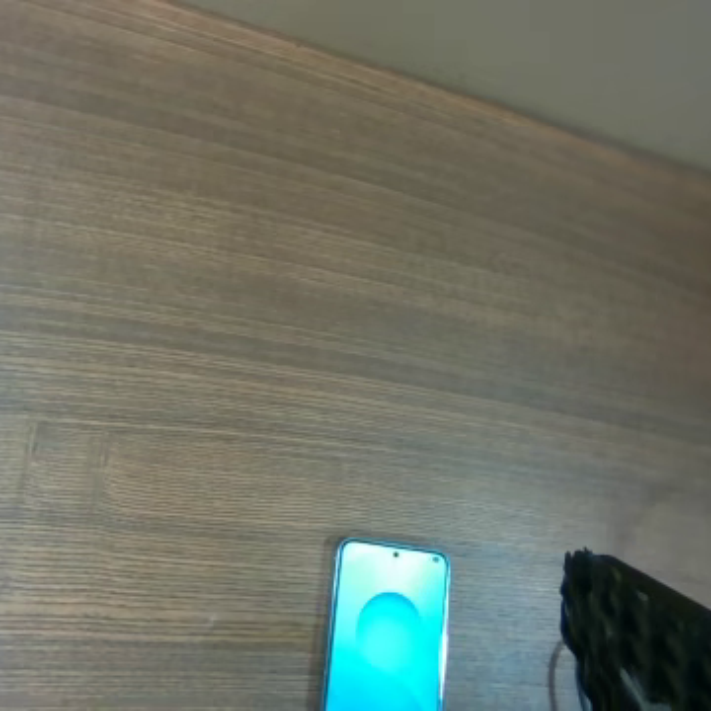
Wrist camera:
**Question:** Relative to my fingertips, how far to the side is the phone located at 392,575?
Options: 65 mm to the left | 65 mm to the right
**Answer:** 65 mm to the right

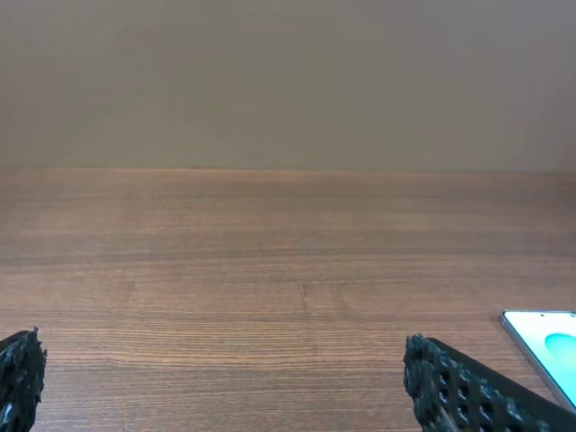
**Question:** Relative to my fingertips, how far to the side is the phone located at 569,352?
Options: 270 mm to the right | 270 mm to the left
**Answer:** 270 mm to the right

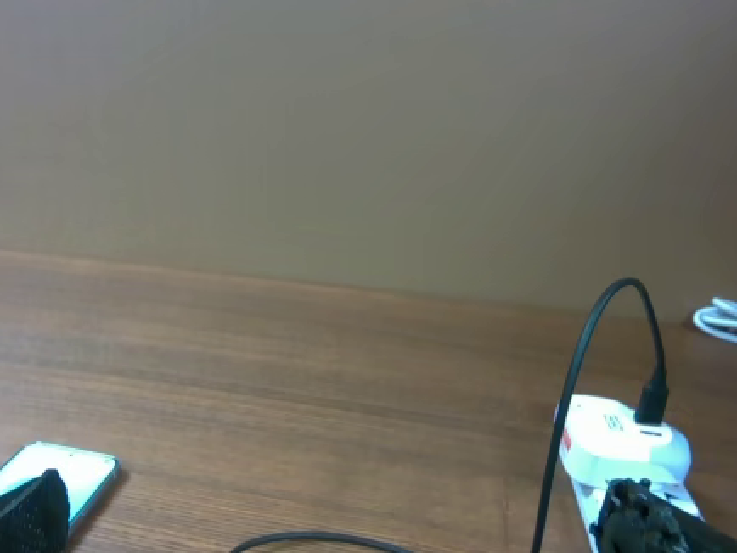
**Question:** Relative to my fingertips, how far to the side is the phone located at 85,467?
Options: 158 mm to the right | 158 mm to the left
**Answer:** 158 mm to the left

